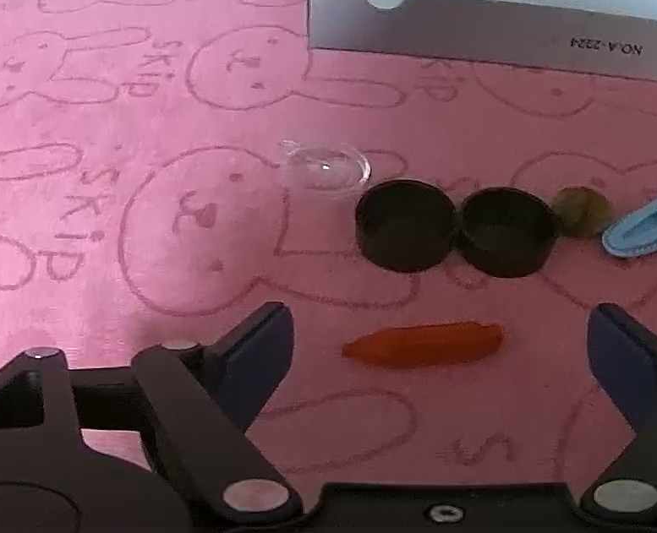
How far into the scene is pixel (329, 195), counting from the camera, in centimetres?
23.1 centimetres.
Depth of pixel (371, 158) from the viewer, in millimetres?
245 millimetres.
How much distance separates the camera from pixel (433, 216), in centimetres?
21.1 centimetres.
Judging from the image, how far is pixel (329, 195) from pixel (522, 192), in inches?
2.8 inches.
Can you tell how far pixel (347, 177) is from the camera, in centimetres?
23.8 centimetres.
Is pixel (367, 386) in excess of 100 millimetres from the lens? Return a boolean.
True
